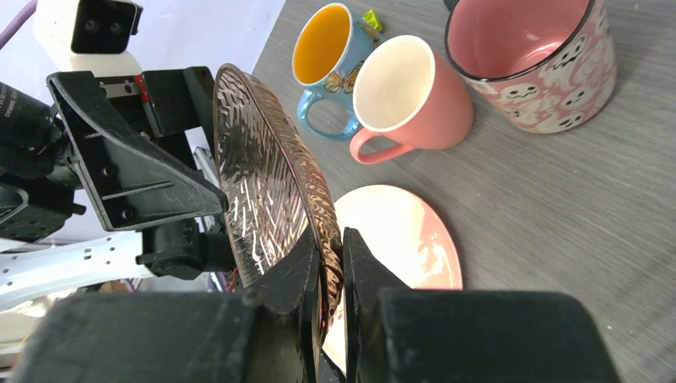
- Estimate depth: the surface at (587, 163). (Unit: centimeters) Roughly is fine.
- Roughly 27 cm.
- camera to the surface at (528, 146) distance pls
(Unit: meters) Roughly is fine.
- Roughly 0.30 m.
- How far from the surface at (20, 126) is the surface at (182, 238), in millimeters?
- Roughly 265 mm.
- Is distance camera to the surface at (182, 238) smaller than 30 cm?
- No.
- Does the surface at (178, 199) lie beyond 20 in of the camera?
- No.
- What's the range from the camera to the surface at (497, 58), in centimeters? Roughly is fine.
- Roughly 27 cm.
